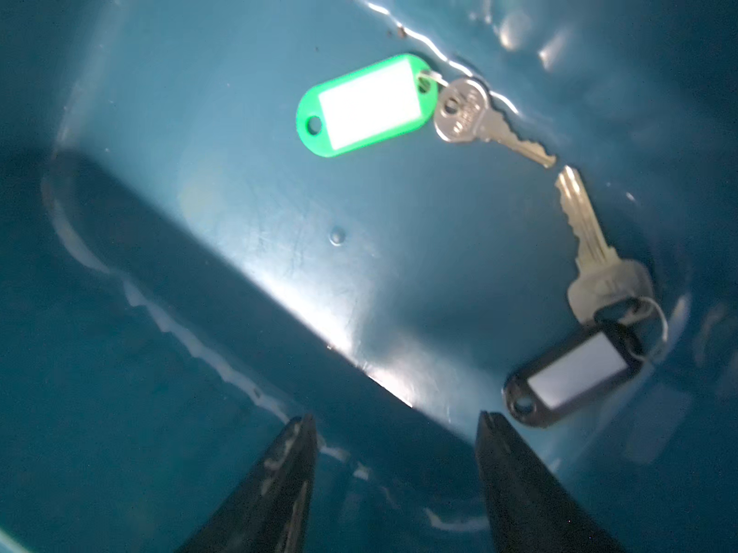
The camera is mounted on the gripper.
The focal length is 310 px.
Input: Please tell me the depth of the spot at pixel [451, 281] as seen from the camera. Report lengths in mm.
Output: Roughly 108 mm.
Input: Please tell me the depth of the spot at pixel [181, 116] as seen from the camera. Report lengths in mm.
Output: Roughly 116 mm.
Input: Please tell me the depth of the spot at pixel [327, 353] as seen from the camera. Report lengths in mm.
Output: Roughly 122 mm.
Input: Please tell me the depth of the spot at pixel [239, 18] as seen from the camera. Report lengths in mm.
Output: Roughly 106 mm.
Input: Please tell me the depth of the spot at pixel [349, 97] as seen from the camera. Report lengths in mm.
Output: Roughly 100 mm.
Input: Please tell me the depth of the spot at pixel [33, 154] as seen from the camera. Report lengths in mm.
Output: Roughly 123 mm.
